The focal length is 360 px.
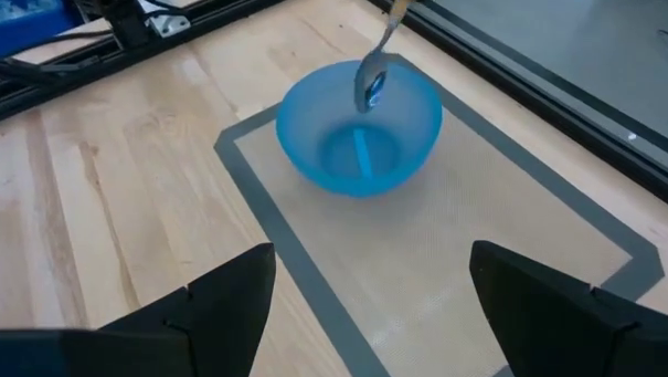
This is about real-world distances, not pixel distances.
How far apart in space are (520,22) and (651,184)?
1946 millimetres

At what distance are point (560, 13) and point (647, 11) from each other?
0.423m

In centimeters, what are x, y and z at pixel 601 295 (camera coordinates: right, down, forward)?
(5.2, 2.1, 6.8)

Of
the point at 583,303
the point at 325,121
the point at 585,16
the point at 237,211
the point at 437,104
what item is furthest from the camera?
the point at 585,16

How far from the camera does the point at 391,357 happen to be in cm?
29.6

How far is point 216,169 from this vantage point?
43.3 centimetres

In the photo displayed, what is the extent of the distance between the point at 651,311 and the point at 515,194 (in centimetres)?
33.9

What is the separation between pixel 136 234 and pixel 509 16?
223.4 centimetres

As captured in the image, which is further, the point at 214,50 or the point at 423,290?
the point at 214,50

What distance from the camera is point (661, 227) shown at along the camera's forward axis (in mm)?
336

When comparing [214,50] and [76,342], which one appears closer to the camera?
[76,342]

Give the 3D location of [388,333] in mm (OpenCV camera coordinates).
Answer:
(47, 126, 307)

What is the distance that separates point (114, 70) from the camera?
0.563 metres

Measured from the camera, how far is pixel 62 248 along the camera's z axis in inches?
15.35

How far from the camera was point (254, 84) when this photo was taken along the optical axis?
51.9cm

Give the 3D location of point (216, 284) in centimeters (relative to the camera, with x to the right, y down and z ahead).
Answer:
(-2.4, 2.0, 7.4)

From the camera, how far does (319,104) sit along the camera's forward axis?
1.394 feet

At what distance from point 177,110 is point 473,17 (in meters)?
2.011

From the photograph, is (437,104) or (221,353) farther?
(437,104)

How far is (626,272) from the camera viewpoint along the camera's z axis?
315 mm

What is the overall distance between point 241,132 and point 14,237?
282mm

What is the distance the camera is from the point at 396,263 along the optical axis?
0.343 m

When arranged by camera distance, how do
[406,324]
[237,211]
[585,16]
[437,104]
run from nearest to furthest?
[406,324], [437,104], [237,211], [585,16]
